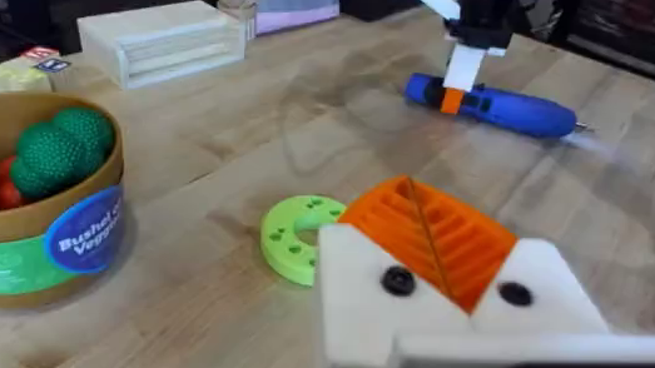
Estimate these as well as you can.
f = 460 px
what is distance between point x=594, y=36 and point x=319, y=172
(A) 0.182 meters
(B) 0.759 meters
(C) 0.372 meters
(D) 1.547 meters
D
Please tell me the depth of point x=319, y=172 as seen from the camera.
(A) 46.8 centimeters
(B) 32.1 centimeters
A
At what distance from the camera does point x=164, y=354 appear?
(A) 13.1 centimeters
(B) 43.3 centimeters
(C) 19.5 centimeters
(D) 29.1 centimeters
D
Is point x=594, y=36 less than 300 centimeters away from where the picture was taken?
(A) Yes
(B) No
A
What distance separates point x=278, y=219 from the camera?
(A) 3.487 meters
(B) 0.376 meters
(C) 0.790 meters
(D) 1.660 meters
B
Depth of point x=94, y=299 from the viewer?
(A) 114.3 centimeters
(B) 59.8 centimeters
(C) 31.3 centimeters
C
